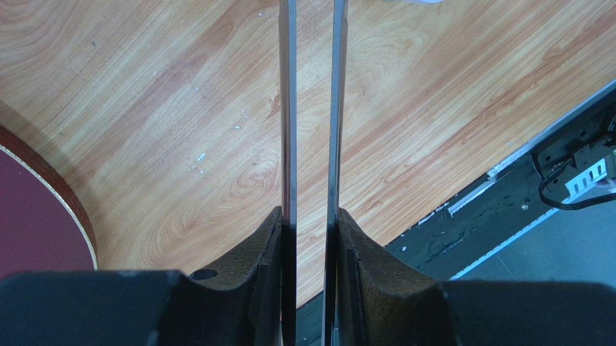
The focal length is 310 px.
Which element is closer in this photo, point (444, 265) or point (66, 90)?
point (66, 90)

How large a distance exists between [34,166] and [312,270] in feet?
0.84

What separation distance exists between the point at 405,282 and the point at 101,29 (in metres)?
0.23

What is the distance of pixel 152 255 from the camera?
0.945 ft

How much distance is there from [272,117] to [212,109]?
45 millimetres

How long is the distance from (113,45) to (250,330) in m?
0.21

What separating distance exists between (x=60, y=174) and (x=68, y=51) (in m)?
0.09

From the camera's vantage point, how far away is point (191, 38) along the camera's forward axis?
20.6 centimetres

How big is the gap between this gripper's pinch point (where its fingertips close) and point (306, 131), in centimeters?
12.4

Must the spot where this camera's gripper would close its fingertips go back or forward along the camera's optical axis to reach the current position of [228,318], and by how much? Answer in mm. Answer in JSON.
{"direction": "back", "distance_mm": 99}

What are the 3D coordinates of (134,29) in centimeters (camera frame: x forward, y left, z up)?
(19.7, 11.3, 9.3)

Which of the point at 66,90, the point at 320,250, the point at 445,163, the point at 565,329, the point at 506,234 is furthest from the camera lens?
the point at 506,234

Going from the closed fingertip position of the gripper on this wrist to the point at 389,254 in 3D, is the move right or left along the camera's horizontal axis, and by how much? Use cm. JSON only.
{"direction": "right", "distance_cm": 2.3}

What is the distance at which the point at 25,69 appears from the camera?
0.20 meters

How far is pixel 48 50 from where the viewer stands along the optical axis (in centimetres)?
19.2

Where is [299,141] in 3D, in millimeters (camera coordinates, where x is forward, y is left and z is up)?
(262, 11, 29)

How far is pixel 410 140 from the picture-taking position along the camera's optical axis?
28.6cm

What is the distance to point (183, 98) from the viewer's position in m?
0.23

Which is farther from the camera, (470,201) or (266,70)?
(470,201)

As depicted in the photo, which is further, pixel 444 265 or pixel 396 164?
pixel 444 265

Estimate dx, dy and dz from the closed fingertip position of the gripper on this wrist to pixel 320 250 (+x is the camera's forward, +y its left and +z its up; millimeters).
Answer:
(183, -9, -60)

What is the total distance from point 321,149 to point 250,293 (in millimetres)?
216

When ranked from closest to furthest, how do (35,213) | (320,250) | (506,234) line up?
1. (35,213)
2. (320,250)
3. (506,234)

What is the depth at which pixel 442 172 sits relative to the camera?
0.32m

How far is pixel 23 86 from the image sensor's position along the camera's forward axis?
19.9cm

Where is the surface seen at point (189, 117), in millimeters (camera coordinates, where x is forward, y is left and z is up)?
(232, 92, 44)

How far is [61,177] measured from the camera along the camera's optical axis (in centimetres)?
23.2
